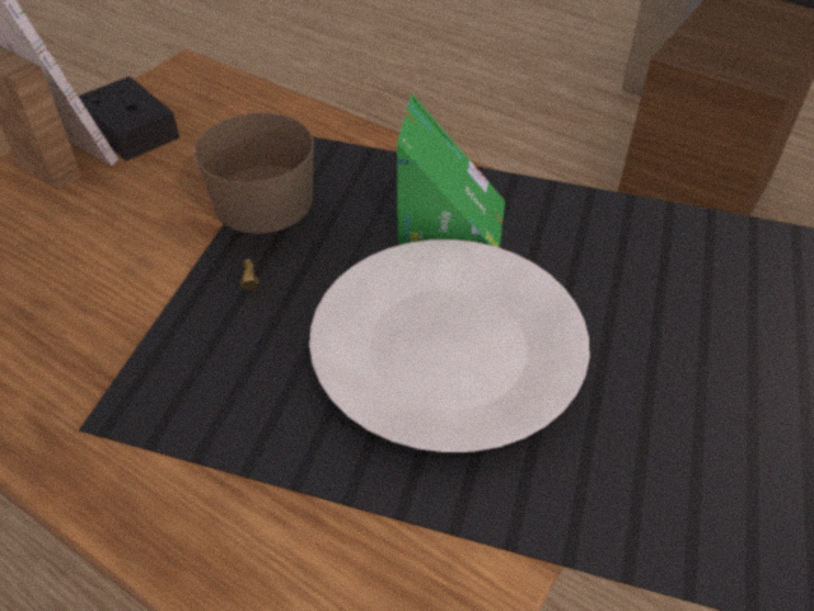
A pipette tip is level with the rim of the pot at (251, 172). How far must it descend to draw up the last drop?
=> 64 mm.
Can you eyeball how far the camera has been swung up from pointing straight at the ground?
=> 43°.
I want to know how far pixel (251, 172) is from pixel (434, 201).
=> 238 mm.
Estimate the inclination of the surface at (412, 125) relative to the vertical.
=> 40°.
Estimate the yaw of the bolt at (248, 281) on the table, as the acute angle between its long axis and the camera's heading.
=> 11°.
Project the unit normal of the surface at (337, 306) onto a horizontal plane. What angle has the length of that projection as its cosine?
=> 69°.
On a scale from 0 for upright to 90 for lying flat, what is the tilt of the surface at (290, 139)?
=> 6°.
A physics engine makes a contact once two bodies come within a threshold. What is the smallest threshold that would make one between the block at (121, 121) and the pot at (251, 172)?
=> 110 mm.
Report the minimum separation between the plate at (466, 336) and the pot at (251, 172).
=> 107 mm.
